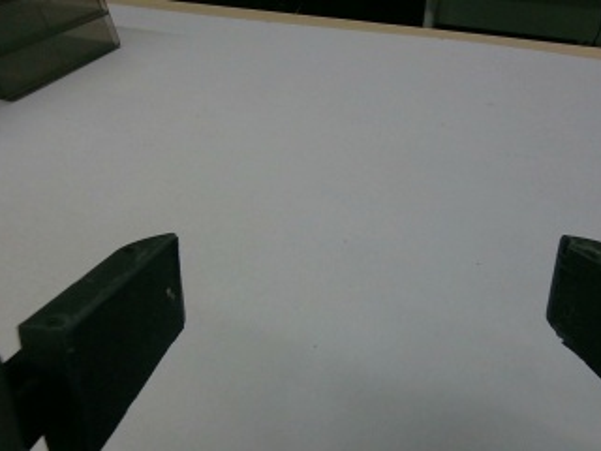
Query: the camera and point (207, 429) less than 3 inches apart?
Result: No.
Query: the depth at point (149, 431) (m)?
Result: ~0.15 metres.
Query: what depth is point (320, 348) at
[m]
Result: ~0.17 metres.
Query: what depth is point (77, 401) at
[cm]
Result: ~6 centimetres.
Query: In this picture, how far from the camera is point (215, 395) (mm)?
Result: ~161 millimetres.
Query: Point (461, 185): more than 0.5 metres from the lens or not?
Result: No.
